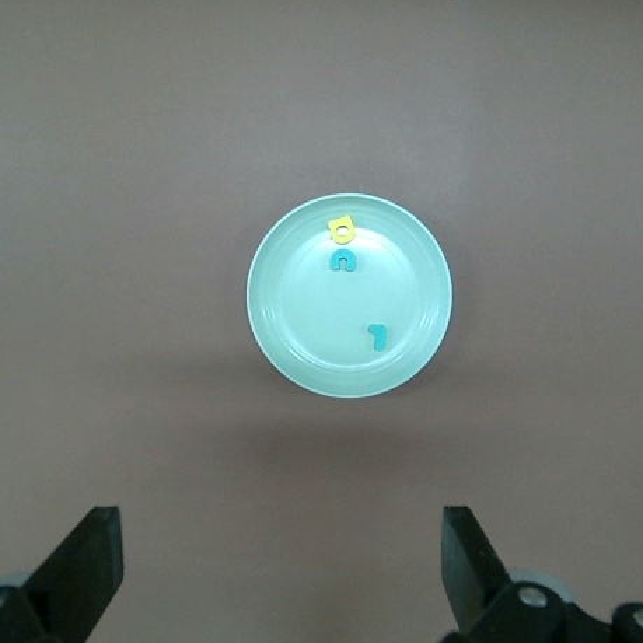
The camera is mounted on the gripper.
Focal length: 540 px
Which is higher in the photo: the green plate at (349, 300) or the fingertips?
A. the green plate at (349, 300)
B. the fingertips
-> A. the green plate at (349, 300)
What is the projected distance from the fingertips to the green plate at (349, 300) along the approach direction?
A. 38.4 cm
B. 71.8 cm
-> A. 38.4 cm
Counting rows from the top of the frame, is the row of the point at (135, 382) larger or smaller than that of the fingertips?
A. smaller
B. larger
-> A. smaller
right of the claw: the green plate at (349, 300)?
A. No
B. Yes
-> B. Yes
